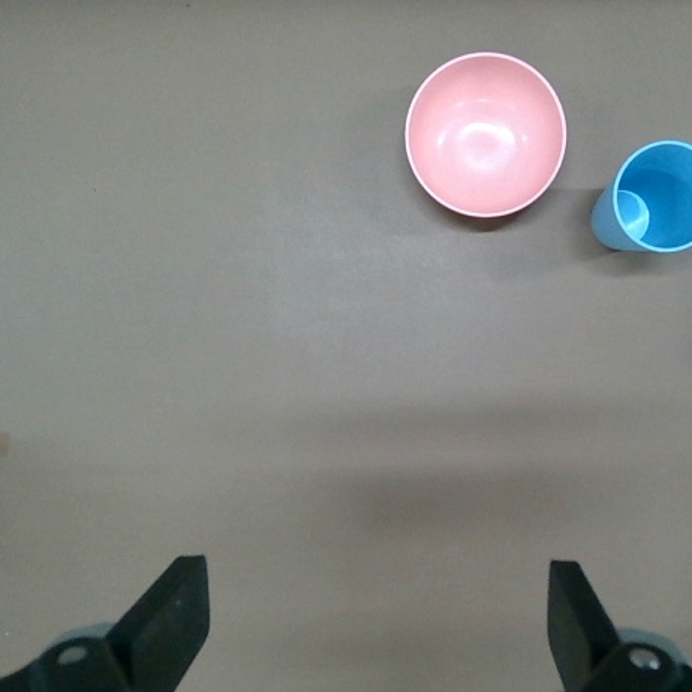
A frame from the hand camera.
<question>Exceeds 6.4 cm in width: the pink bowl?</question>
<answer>Yes</answer>
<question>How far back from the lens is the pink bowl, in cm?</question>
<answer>52.2 cm</answer>
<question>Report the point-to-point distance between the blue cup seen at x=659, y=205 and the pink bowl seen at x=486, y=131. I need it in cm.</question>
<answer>16.9 cm</answer>
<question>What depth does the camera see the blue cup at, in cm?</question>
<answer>51.3 cm</answer>
